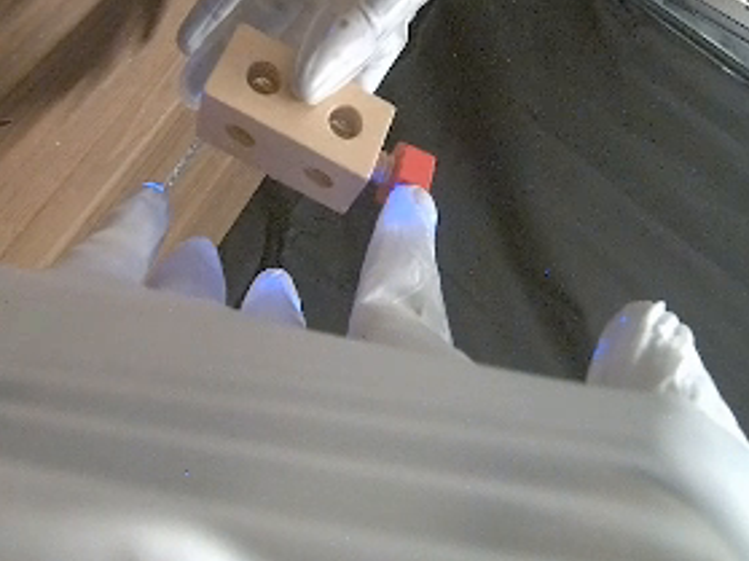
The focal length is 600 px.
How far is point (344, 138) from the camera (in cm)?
21.3
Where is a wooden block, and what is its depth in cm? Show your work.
Location: (299, 122)
Edges: (209, 75), (375, 163)
Span in pixels = √((375 - 209)² + (163 - 75)²) = 188 px
True span ≈ 6.2 cm
Distance from the camera = focal length × true span / span in pixels = 600 × 6.2 / 188 = 19.8 cm
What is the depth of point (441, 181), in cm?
82.1
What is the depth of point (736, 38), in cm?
208.0
